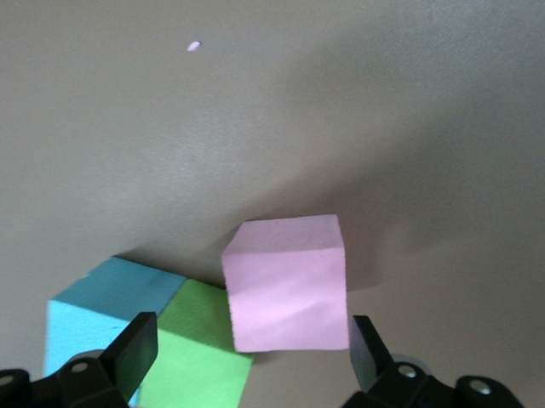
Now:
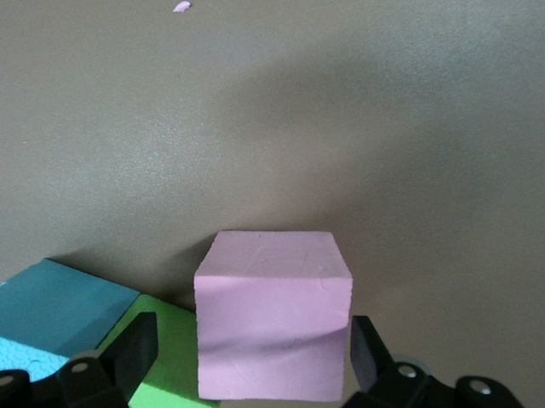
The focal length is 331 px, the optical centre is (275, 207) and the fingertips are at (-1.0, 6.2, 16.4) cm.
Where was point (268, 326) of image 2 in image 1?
[282, 291]
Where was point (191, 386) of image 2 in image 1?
[229, 342]
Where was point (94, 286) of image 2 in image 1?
[150, 274]
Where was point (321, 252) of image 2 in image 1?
[324, 231]
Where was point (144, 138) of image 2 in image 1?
[176, 154]
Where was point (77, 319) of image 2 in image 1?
[140, 298]
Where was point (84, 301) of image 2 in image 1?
[144, 285]
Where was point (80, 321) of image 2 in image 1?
[143, 300]
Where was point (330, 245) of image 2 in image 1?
[333, 224]
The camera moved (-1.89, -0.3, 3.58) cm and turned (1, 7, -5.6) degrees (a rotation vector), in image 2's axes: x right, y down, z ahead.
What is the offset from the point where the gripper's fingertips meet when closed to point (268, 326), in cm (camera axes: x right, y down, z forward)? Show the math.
Same point in image 1: (282, 291)
Lens distortion: small
With the camera's turn undone = (282, 291) rotated by (-1, -7, 5.6) degrees = (233, 296)
Shift in x = 233 − 268 = -35 px
Pixels from centre = 233 − 275 = -42 px
Depth = (focal length × move right − pixels from centre × move ahead) / shift = (331 × (-1.89) − (-42) × 3.58) / (-35) = (-625.59 − (-150.36)) / (-35) = -475.23 / (-35) = 13.6 cm
Right of the camera = (x − centre x) × depth / focal length = (268 − 275) × 13.6 / 331 = -0.3 cm
Down from the camera = (y − centre y) × depth / focal length = (326 − 207) × 13.6 / 331 = 4.9 cm
From the fingertips = (right, down, depth) − fingertips = (-0.3, 4.9, 13.6) − (-1.0, 6.2, 16.4) = (0.7, -1.3, -2.8) cm
Between the fingers? maybe
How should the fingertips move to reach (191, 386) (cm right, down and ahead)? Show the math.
Same point in image 1: (229, 342)
Lens distortion: small
With the camera's turn undone = (229, 342) rotated by (-1, -7, 5.6) degrees = (173, 345)
Shift in y = 345 − 386 = -41 px
Pixels from centre = 345 − 207 = 138 px
Depth = (focal length × move down − pixels from centre × move ahead) / shift = (331 × (-0.3) − 138 × 3.58) / (-41) = (-99.3 − 494.04) / (-41) = -593.34 / (-41) = 14.5 cm
Right of the camera = (x − centre x) × depth / focal length = (191 − 275) × 14.5 / 331 = -3.7 cm
Down from the camera = (y − centre y) × depth / focal length = (386 − 207) × 14.5 / 331 = 7.8 cm
From the fingertips = (right, down, depth) − fingertips = (-3.7, 7.8, 14.5) − (-1.0, 6.2, 16.4) = (-2.7, 1.6, -1.9) cm
Between the fingers? maybe
